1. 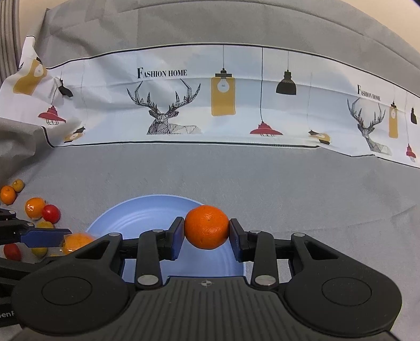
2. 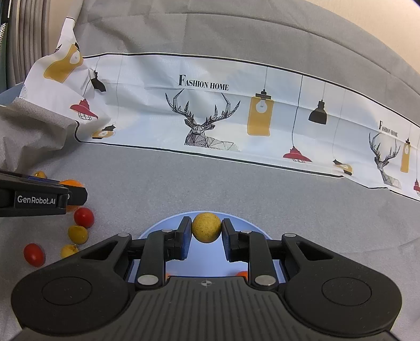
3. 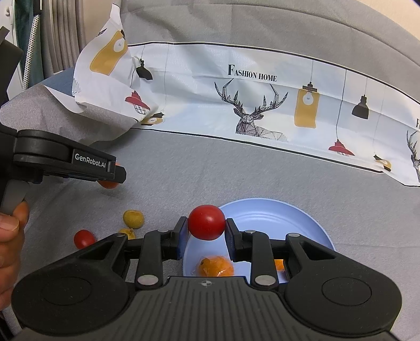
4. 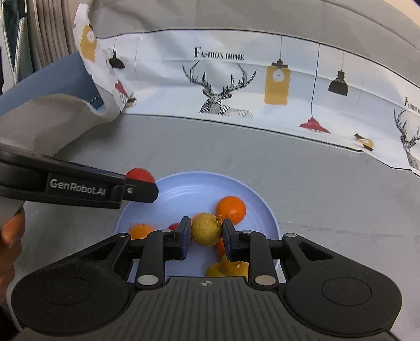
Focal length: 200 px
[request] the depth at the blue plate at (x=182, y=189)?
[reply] 0.283 m
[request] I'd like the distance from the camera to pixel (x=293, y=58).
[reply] 0.404 m
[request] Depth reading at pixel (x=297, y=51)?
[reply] 0.391 m
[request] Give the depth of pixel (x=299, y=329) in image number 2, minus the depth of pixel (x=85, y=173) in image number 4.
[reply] -0.055 m
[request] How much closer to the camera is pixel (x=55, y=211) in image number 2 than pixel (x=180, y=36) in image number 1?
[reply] 0.307 m
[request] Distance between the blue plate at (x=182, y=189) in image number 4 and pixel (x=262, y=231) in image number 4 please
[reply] 0.126 m
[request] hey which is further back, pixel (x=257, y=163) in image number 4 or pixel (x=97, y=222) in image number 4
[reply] pixel (x=257, y=163) in image number 4
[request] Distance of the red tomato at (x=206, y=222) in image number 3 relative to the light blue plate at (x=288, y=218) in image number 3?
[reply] 0.185 m
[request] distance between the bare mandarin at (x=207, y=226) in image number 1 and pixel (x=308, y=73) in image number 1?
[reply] 0.497 m
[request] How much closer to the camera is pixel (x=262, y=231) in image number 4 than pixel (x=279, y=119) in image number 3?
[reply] 0.248 m
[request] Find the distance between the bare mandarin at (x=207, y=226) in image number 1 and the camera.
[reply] 0.129 m
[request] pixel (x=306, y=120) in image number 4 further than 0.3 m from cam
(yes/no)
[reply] yes
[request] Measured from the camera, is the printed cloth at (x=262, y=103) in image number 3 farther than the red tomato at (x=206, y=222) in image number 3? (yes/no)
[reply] yes
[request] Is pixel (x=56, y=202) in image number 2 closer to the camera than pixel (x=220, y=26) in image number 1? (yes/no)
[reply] yes
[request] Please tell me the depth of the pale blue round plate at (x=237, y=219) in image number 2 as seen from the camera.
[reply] 0.267 m
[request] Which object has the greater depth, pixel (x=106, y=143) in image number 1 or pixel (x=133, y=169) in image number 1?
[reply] pixel (x=106, y=143) in image number 1
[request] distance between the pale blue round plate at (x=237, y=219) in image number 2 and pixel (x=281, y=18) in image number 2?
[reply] 0.497 m
